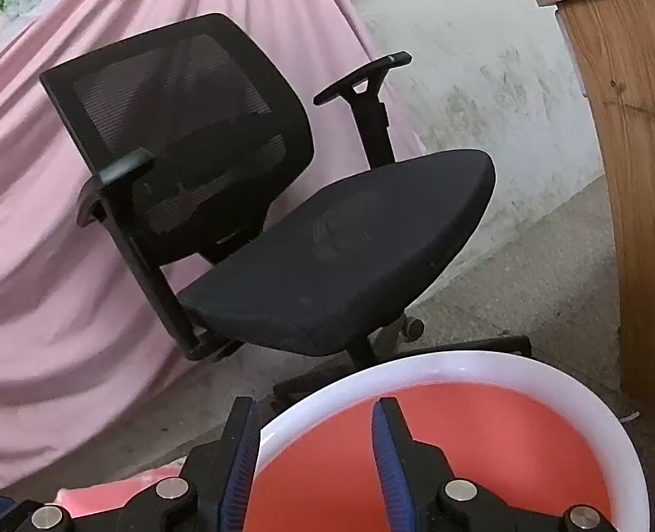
Of the spot at pixel (x=403, y=295) and the spot at pixel (x=551, y=217), the one with the larger depth is the spot at pixel (x=551, y=217).
The distance separating the spot at pixel (x=168, y=214) and the spot at pixel (x=347, y=27) is roughly 0.647 m.
The straight-line distance between the spot at pixel (x=154, y=183) and the spot at pixel (x=403, y=295) is 0.474 m.
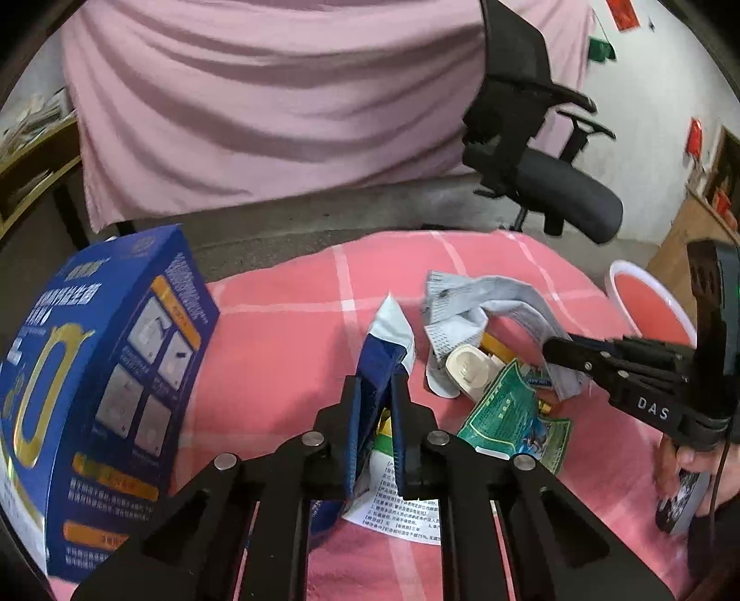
Of the blue-and-white pouch seen at (x=386, y=352) and the spot at pixel (x=399, y=150), the one with the larger depth is the spot at pixel (x=399, y=150).
The distance separating the blue-and-white pouch seen at (x=386, y=352) and the spot at pixel (x=527, y=164) is roughly 0.625 m.
The straight-line distance between the spot at pixel (x=143, y=244) and the spot at pixel (x=181, y=215) is 0.962 m.
